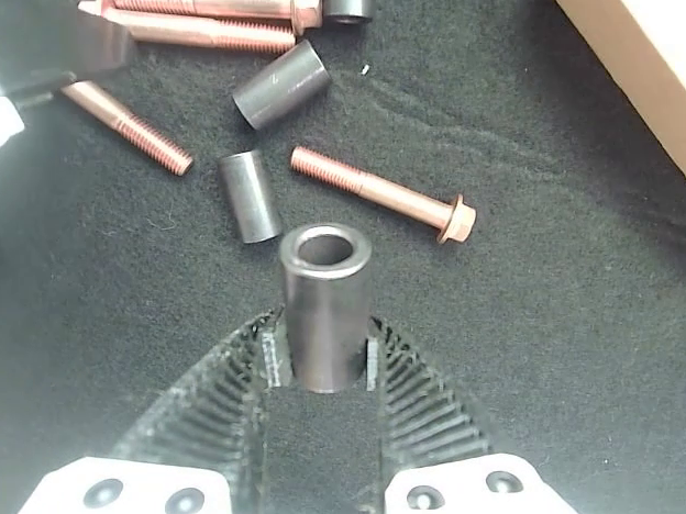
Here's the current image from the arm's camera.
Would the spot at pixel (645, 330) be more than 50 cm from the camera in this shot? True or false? false
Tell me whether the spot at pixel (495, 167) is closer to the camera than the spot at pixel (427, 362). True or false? false
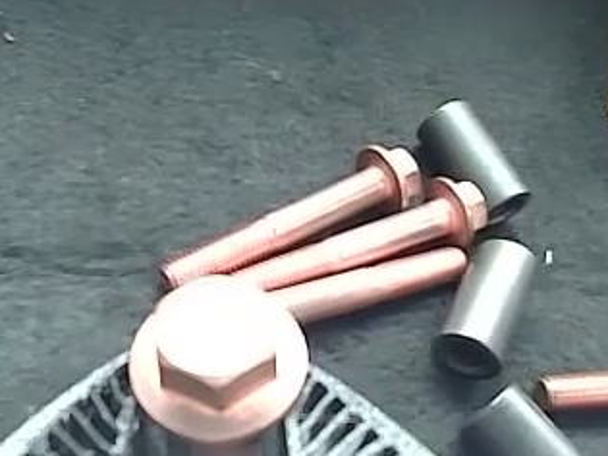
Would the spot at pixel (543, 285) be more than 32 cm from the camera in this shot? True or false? false
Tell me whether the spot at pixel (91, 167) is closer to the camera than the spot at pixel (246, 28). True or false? true
